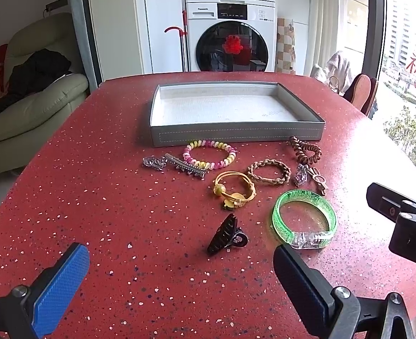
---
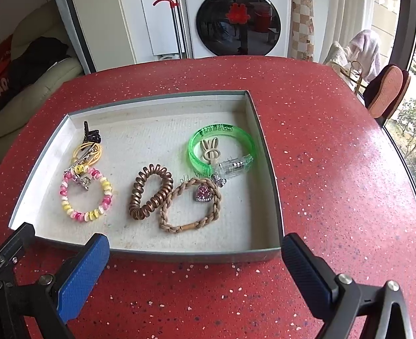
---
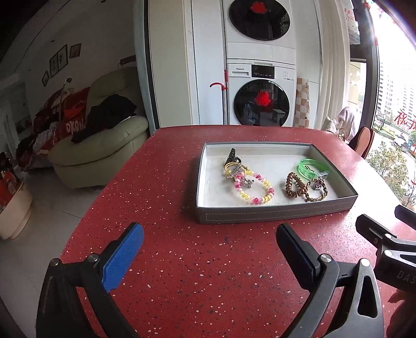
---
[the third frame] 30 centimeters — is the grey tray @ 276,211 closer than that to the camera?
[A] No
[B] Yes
B
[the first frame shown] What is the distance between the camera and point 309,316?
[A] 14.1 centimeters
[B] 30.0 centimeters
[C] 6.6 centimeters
C
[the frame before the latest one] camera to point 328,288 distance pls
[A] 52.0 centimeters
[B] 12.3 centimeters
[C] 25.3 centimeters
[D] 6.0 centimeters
D
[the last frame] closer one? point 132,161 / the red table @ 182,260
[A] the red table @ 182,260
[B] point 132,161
A
